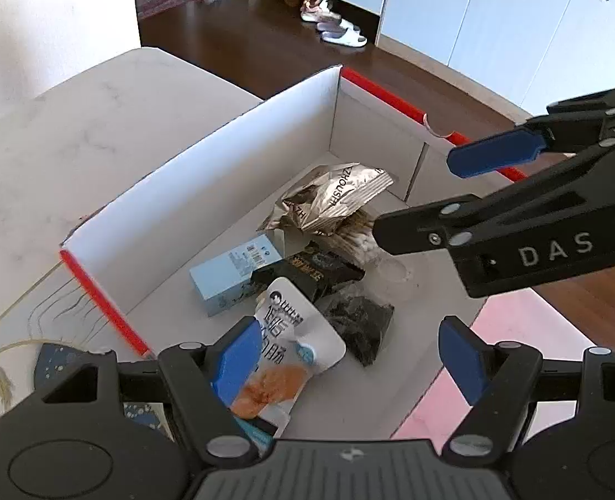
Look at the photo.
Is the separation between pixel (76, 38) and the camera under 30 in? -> No.
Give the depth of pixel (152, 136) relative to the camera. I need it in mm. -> 433 mm.
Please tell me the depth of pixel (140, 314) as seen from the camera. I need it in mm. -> 314 mm.
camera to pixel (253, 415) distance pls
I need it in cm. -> 27.1 cm.
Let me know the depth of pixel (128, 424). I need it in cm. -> 6.6 cm.
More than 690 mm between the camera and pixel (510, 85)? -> Yes.
